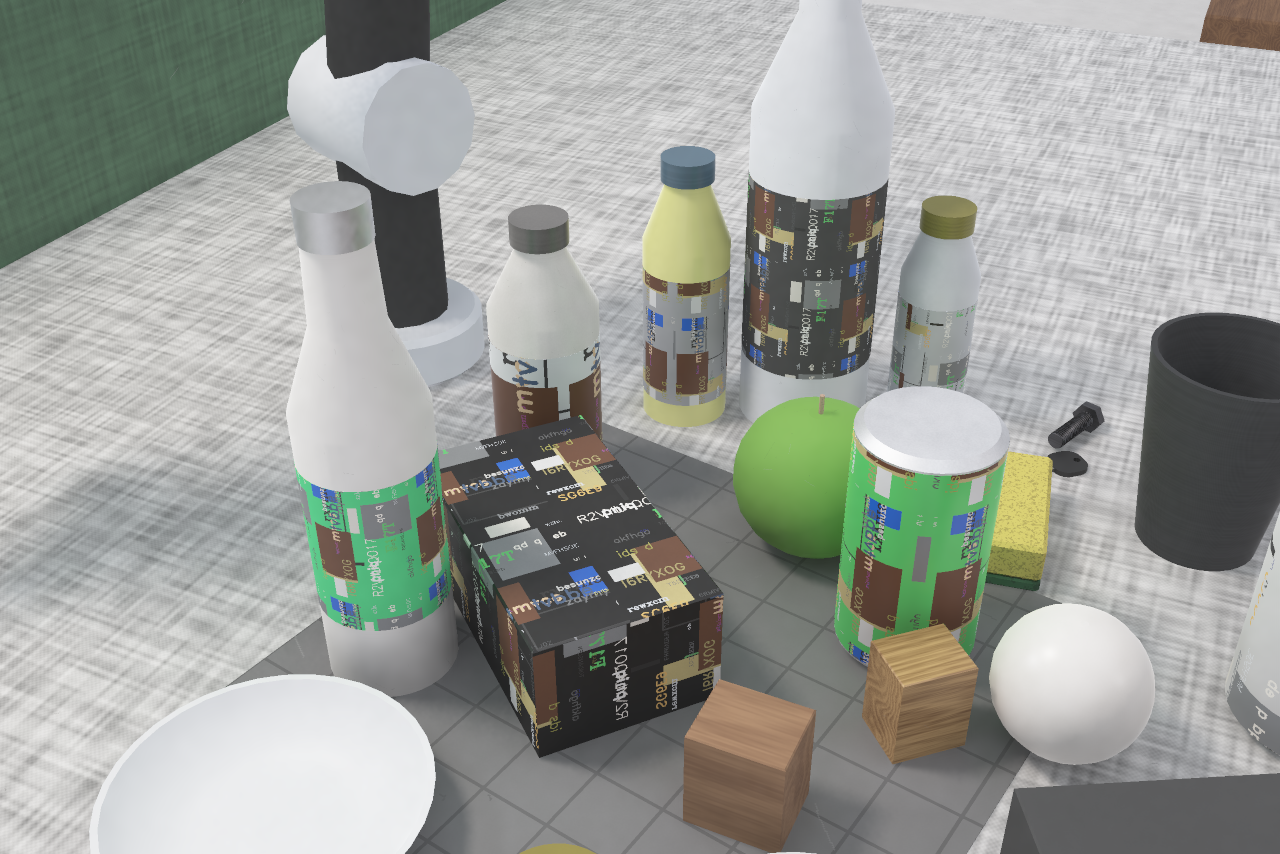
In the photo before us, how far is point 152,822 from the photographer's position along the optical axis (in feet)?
1.764

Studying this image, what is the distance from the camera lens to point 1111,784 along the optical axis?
51.4 centimetres

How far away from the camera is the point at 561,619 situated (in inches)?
22.05

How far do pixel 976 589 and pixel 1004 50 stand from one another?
0.938 metres

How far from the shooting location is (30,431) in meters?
0.795

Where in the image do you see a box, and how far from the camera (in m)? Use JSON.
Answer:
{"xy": [575, 585], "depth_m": 0.578}

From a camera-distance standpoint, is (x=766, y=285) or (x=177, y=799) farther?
(x=766, y=285)

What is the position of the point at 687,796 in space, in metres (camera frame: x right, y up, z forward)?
(0.019, -0.148, 0.539)

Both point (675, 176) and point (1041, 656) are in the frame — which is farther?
point (675, 176)

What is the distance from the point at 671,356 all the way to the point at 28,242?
529 millimetres

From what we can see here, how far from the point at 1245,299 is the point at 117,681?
29.72 inches

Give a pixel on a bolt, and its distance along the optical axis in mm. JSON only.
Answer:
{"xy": [1076, 425], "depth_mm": 774}

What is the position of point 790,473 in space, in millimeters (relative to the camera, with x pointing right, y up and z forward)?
(72, -22, 646)

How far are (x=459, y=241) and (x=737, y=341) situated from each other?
252 millimetres

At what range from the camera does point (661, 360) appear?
2.544 ft

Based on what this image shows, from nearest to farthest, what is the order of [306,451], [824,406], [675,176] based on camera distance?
[306,451], [824,406], [675,176]

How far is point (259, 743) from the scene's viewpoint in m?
0.575

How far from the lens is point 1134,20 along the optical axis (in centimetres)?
359.8

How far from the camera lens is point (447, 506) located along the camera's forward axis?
62.7cm
